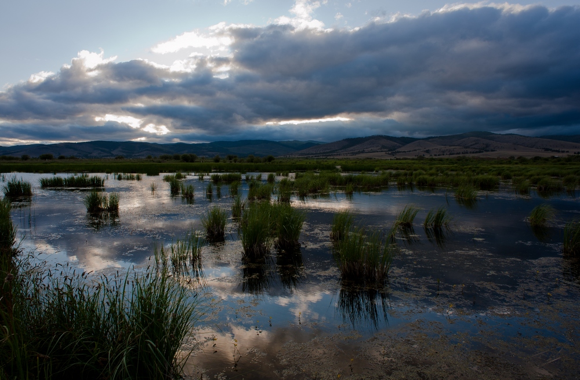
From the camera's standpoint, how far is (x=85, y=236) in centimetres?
1025

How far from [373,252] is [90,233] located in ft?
30.4

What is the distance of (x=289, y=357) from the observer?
419cm

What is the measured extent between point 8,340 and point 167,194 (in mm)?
19263

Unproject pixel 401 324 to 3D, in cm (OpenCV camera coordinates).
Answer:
(174, 210, 501)

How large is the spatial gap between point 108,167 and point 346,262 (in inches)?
1979

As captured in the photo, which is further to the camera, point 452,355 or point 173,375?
point 452,355

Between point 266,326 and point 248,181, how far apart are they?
2373 centimetres

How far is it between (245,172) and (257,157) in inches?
1459

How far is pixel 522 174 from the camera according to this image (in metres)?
30.3

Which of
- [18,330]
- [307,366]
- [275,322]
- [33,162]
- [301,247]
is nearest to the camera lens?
[18,330]

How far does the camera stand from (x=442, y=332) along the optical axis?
15.7 ft

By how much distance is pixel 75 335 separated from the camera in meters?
3.24

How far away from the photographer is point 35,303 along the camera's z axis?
3561mm

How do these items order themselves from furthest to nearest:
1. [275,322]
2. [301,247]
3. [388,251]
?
[301,247] → [388,251] → [275,322]

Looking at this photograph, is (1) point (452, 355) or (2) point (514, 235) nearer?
(1) point (452, 355)

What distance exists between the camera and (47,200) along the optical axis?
58.2ft

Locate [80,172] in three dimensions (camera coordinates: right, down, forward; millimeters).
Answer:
(-26441, -2231, 40438)

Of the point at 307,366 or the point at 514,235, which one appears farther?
the point at 514,235

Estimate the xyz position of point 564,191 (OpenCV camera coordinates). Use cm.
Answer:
(1950, 10, 2281)

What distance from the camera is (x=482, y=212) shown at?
1466 cm

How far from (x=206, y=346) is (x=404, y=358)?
2640mm

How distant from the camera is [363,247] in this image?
22.9 feet
